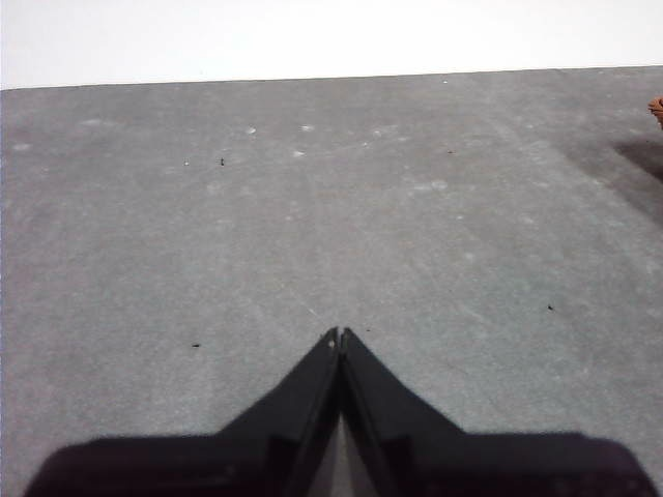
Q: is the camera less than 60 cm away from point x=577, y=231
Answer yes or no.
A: Yes
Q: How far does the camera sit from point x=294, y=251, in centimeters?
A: 34.0
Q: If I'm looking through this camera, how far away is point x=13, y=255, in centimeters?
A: 32.9
